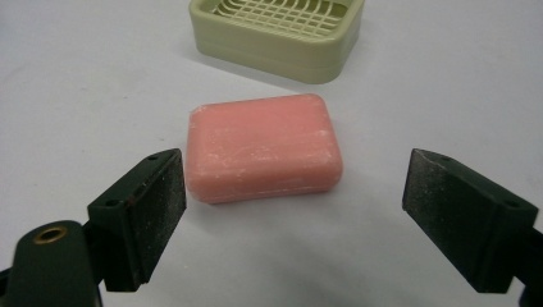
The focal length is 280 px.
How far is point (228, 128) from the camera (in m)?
0.143
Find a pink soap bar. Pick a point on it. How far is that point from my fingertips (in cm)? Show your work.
Where the fingertips would meet: pixel (293, 169), depth ≈ 11.2 cm
Pink soap bar: pixel (263, 150), depth ≈ 13.5 cm
Forward = object depth - fingertip depth = 13.5 - 11.2 = 2.3 cm
Right of the fingertips ≈ -1.3 cm
Down from the fingertips ≈ -0.8 cm
Total distance = sqrt(forward^2 + right^2 + down^2) = sqrt(2.3^2 + (-1.3)^2 + (-0.8)^2) = 2.8 cm
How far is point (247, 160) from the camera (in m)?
0.132
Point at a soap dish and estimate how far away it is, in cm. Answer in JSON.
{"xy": [288, 37], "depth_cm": 18.1}
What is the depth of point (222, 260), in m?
0.136
